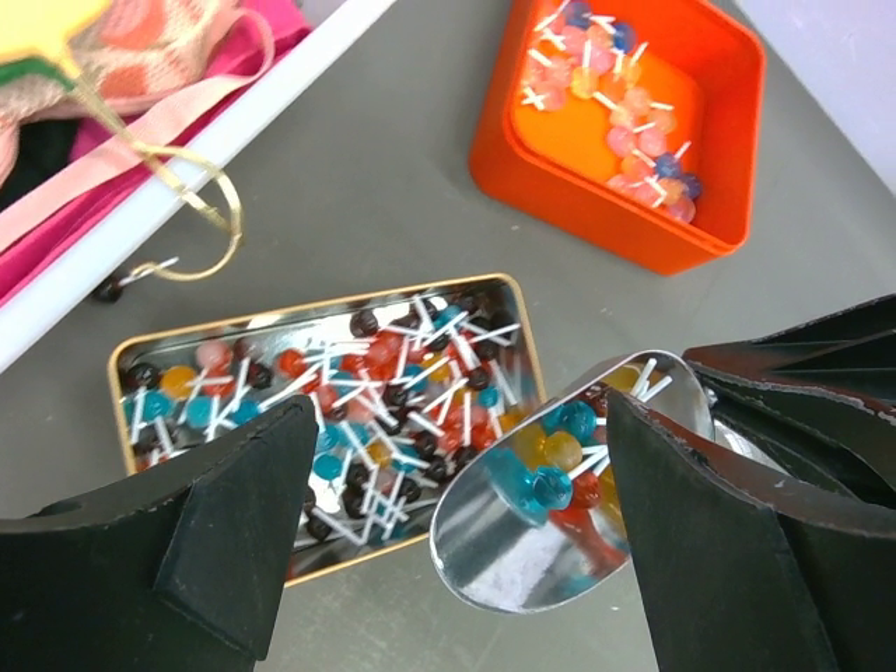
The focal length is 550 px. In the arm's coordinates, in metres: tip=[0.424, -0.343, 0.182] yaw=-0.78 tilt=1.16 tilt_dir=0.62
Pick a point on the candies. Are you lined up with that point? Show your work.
Candies: at (377, 398)
Spot straight below the gripper: (360, 439)
Error right in the image ≈ 0.006 m
Error up in the image ≈ 0.020 m
Image right, in the arm's axes = (cos(yaw), sin(yaw)) = (cos(-0.78), sin(-0.78)) = (0.711, -0.703)
Image up, in the arm's axes = (-sin(yaw), cos(yaw)) = (0.703, 0.711)
Move = error right × image right + error up × image up = 0.006 × (0.711, -0.703) + 0.020 × (0.703, 0.711) = (0.018, 0.010) m
Target = tip + move = (0.424, -0.343) + (0.018, 0.010) = (0.442, -0.333) m
Length of the move = √(0.018² + 0.010²) = 0.021 m
Lined up (within 0.02 m)? 0.021 ≥ 0.02, so no
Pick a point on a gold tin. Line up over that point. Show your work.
Gold tin: at (284, 315)
Spot straight below the gripper: (360, 439)
Error right in the image ≈ -0.043 m
Error up in the image ≈ 0.056 m
Image right, in the arm's axes = (cos(yaw), sin(yaw)) = (cos(-0.78), sin(-0.78)) = (0.711, -0.703)
Image up, in the arm's axes = (-sin(yaw), cos(yaw)) = (0.703, 0.711)
Move = error right × image right + error up × image up = -0.043 × (0.711, -0.703) + 0.056 × (0.703, 0.711) = (0.009, 0.070) m
Target = tip + move = (0.424, -0.343) + (0.009, 0.070) = (0.433, -0.273) m
Length of the move = √(0.009² + 0.070²) = 0.071 m
Lined up already (within 0.02 m)? 0.071 ≥ 0.02, so no
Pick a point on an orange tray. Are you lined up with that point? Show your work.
Orange tray: at (602, 210)
Spot straight below the gripper: (360, 439)
Error right in the image ≈ 0.141 m
Error up in the image ≈ 0.142 m
Image right, in the arm's axes = (cos(yaw), sin(yaw)) = (cos(-0.78), sin(-0.78)) = (0.711, -0.703)
Image up, in the arm's axes = (-sin(yaw), cos(yaw)) = (0.703, 0.711)
Move = error right × image right + error up × image up = 0.141 × (0.711, -0.703) + 0.142 × (0.703, 0.711) = (0.200, 0.002) m
Target = tip + move = (0.424, -0.343) + (0.200, 0.002) = (0.624, -0.341) m
Length of the move = √(0.200² + 0.002²) = 0.200 m
Lined up (within 0.02 m)? 0.200 ≥ 0.02, so no
